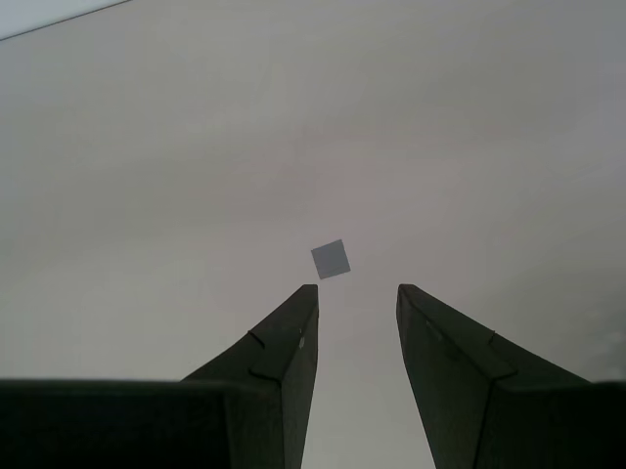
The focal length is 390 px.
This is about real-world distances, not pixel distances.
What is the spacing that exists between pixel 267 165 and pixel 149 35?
0.153m

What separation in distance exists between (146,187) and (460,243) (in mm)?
233

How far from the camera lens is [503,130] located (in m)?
0.275

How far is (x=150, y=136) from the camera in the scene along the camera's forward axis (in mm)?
294

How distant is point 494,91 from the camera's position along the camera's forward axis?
0.280 m

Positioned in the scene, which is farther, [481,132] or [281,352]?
[481,132]

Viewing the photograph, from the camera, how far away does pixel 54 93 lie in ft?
1.012

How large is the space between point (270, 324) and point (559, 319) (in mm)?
250

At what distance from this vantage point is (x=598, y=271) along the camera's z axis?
0.259 m

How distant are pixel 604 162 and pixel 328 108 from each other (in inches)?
7.88

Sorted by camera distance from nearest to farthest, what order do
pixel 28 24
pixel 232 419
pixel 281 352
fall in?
pixel 232 419 < pixel 281 352 < pixel 28 24

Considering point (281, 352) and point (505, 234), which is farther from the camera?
point (505, 234)

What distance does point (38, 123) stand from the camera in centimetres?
30.4

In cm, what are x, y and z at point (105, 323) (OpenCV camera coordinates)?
(-15.5, 6.2, 27.4)

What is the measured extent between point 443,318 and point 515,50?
0.282m

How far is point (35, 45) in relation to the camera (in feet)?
1.048

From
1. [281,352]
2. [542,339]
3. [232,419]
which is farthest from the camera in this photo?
[542,339]

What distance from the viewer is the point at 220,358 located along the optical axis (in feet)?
0.208

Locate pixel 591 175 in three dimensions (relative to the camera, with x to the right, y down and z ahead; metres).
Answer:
(0.190, -0.044, 0.267)

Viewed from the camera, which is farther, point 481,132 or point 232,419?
point 481,132

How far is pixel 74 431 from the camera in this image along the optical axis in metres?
0.035

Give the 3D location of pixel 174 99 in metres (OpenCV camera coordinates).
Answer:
(-0.114, -0.109, 0.298)

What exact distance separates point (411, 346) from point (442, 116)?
0.231m
